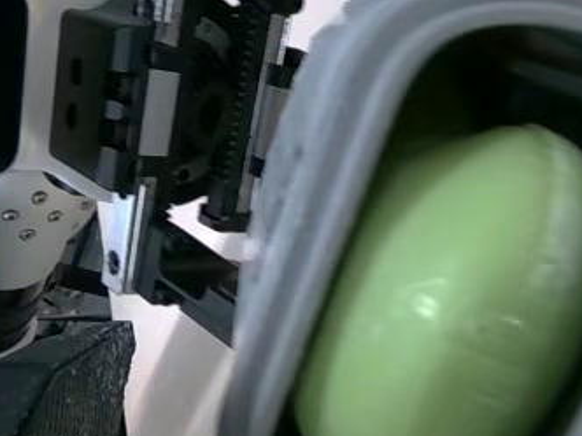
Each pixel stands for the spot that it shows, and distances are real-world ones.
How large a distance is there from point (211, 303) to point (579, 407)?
0.327 feet

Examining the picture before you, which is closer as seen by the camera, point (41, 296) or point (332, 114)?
point (332, 114)

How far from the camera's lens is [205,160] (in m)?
0.165

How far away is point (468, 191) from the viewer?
61 mm

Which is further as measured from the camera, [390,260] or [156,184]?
[156,184]

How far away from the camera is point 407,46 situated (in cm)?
6.4

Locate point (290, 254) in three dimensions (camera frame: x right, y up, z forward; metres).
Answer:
(0.000, -0.003, 0.064)

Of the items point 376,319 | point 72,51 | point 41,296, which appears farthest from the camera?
point 41,296

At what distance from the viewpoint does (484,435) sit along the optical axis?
0.059m

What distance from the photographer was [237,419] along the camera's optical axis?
0.218ft

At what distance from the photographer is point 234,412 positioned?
0.220 ft

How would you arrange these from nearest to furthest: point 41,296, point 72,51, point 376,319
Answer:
1. point 376,319
2. point 72,51
3. point 41,296

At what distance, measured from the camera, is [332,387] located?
0.199 ft

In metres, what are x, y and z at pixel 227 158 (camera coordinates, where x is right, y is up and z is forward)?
(-0.015, 0.014, 0.166)

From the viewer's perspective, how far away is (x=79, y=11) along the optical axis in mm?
151

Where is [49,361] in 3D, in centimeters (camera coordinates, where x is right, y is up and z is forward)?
(-2.7, -1.6, 7.4)

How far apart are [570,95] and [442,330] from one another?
0.029 meters

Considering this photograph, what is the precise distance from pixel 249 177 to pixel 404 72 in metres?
0.109

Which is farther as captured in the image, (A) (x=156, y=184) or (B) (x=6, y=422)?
(A) (x=156, y=184)

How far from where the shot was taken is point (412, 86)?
69 millimetres

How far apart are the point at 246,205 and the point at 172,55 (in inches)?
1.69

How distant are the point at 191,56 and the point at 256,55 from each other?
0.016m
